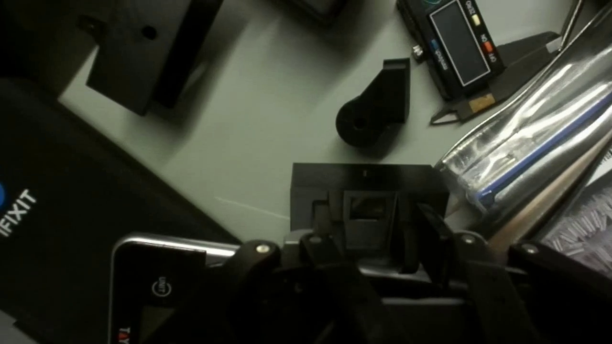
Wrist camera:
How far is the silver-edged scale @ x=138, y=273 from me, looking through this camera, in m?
0.205 meters
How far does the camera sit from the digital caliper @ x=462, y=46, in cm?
17.8 centimeters
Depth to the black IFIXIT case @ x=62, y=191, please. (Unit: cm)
20.2 centimeters
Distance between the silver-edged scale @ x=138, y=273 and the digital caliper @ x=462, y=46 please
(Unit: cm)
21.7 centimeters
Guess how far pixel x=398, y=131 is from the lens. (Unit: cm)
20.7 centimeters
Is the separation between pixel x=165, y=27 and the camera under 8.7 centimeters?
no
